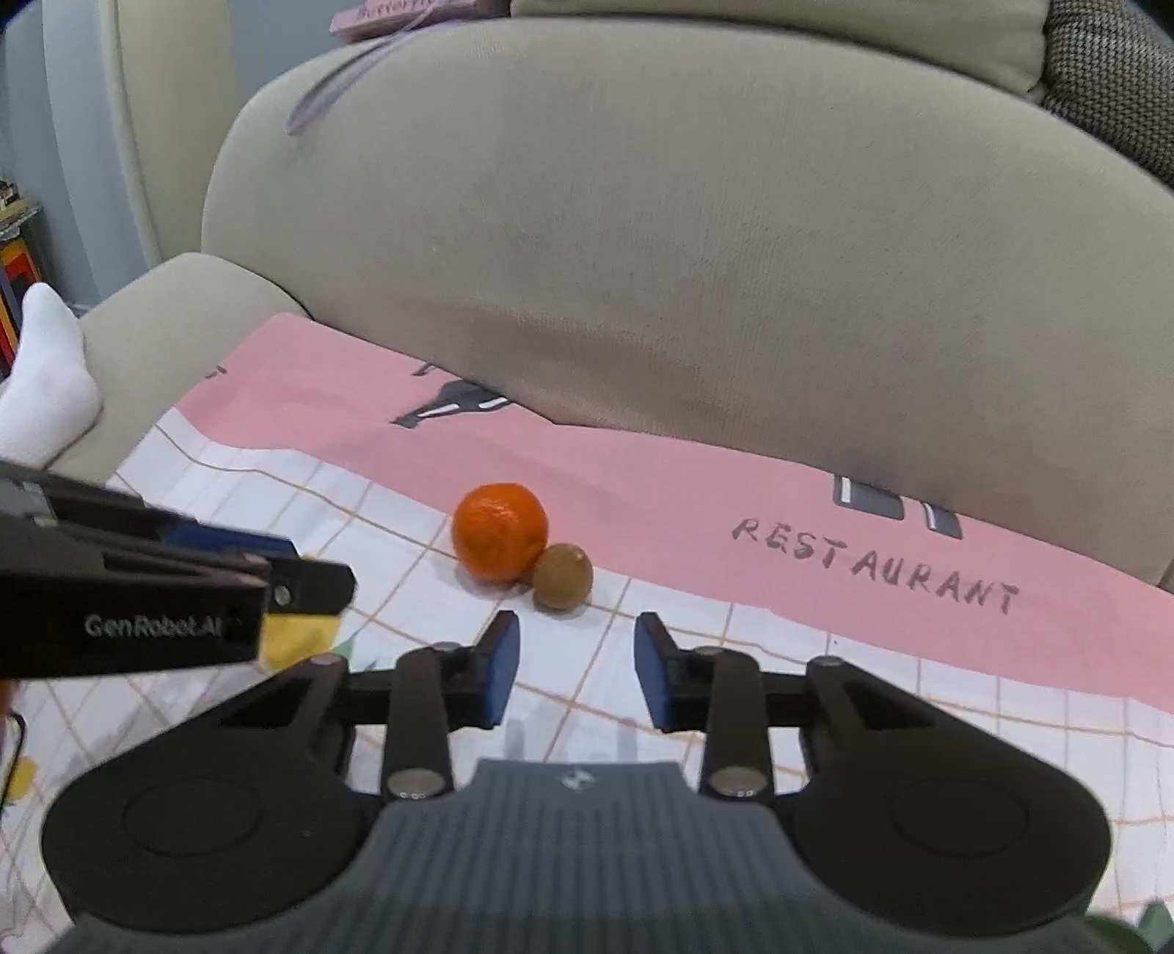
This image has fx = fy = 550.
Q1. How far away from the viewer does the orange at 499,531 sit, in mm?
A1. It's about 232 mm away.

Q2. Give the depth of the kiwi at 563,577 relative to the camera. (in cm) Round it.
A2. Roughly 23 cm.

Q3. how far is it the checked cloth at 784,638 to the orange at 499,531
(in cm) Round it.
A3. approx 13 cm

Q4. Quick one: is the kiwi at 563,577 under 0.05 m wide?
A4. yes

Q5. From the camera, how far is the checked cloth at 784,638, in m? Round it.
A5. About 0.23 m.

